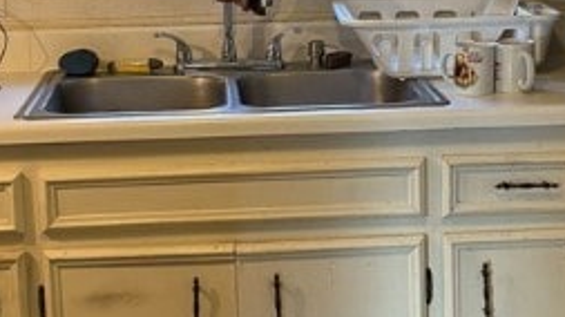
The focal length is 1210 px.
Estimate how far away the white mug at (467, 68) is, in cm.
247.7
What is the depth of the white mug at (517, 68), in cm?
244.5
